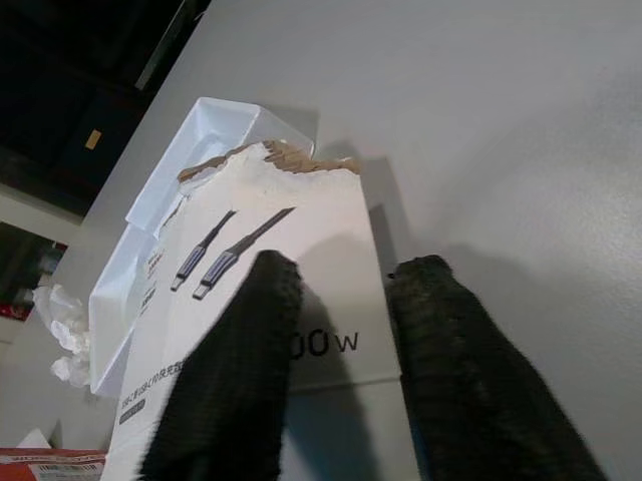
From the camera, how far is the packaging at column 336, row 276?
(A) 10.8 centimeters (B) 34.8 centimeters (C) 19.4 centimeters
A
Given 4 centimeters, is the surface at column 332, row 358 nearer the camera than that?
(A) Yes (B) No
B
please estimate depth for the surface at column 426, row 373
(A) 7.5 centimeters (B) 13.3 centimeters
A
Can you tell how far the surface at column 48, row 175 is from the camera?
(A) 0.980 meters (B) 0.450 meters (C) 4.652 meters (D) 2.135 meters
A
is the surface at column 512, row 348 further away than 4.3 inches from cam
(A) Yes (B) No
B
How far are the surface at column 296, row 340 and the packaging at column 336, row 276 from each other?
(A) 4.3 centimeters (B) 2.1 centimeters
B
